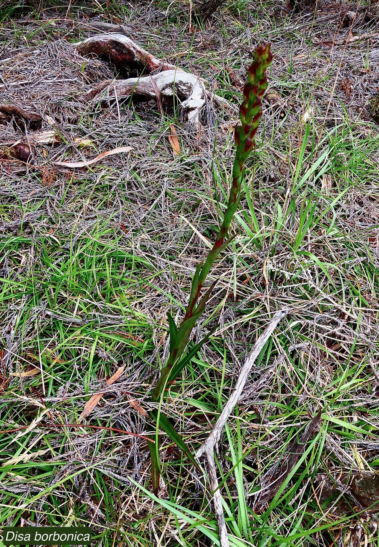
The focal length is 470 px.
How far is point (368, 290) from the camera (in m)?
0.857
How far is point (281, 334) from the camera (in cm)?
77.8
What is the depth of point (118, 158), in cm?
102.6
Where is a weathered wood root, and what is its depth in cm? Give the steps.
Pixel: (150, 83)
Endpoints: (78, 44), (224, 105)
Size in the image = √((224 − 78)² + (105 − 44)²) = 158 px
True size ≈ 38.0 cm
Depth = focal length × true size ÷ size in the image = 470 × 38.0 ÷ 158 = 113.0 cm
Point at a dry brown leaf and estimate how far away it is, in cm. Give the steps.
Pixel: (94, 160)
Endpoints: (56, 164), (132, 148)
Size in the image = √((132 − 56)² + (164 − 148)²) = 78 px
True size ≈ 16.4 cm
Depth = focal length × true size ÷ size in the image = 470 × 16.4 ÷ 78 = 98.8 cm
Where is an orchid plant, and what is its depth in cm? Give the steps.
Pixel: (220, 244)
Endpoints: (154, 490), (269, 44)
Size in the image = √((269 − 154)² + (490 − 44)²) = 461 px
True size ≈ 51.0 cm
Depth = focal length × true size ÷ size in the image = 470 × 51.0 ÷ 461 = 52.0 cm
